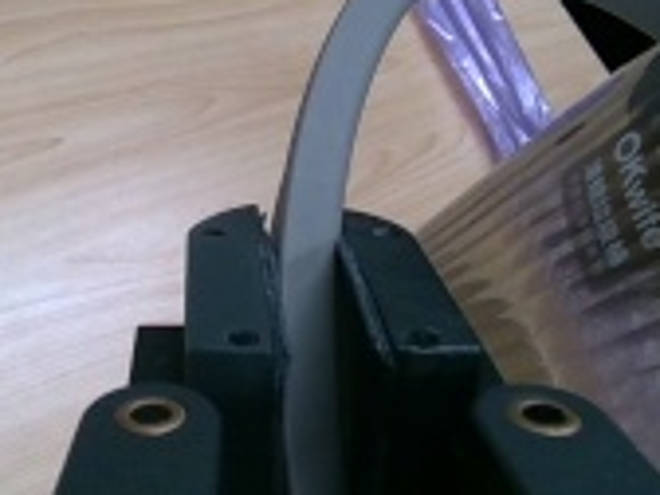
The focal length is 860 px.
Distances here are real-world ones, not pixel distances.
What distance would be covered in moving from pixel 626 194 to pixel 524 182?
0.185ft

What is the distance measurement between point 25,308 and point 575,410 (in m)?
0.31

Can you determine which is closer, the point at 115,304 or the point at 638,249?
the point at 638,249

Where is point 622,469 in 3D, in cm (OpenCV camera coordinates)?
(2.2, 1.7, 6.9)

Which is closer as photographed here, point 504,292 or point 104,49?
point 504,292

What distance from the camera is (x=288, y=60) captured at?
51.2 centimetres

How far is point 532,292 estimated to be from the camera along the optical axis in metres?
0.32

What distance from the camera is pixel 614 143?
300 millimetres

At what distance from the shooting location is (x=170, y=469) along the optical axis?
0.212 ft

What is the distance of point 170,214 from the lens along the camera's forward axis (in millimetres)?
413

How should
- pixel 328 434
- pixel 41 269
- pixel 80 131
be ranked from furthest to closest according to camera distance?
pixel 80 131 → pixel 41 269 → pixel 328 434

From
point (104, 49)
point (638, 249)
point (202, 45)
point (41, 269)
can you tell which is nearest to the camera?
point (638, 249)

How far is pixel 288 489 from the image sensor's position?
87mm

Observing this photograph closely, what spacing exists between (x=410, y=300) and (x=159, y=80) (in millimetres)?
385

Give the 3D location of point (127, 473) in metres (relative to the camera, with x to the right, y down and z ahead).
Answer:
(-0.016, 0.017, 0.064)

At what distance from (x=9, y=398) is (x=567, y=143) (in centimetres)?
23.5

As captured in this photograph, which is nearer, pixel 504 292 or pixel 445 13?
pixel 504 292

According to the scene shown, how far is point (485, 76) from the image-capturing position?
24.21 inches

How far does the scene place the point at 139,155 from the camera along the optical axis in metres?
0.42

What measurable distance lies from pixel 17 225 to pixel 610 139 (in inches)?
9.46

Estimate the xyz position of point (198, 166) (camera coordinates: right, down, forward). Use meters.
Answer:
(-0.069, -0.042, 0.436)

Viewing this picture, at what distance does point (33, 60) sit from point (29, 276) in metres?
0.12

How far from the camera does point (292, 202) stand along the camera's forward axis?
100 mm
